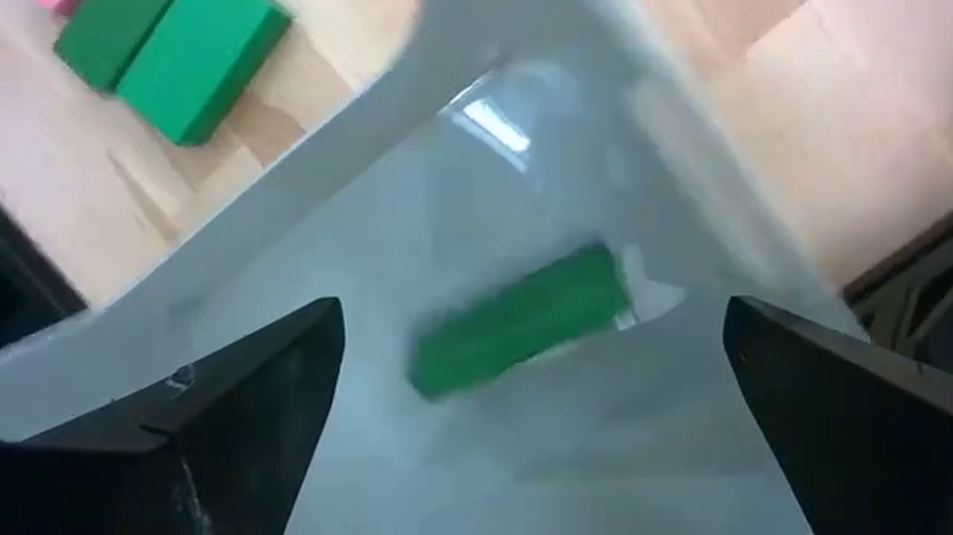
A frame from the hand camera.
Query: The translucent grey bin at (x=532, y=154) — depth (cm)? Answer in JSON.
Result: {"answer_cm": 18.3}
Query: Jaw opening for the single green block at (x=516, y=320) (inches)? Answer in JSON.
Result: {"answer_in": 1.0}
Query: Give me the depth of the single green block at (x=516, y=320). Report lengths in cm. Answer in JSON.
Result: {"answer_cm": 17.1}
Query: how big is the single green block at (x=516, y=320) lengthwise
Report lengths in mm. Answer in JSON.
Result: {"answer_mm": 79}
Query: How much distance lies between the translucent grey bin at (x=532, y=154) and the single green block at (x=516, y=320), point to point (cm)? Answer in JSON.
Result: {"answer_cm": 5.6}
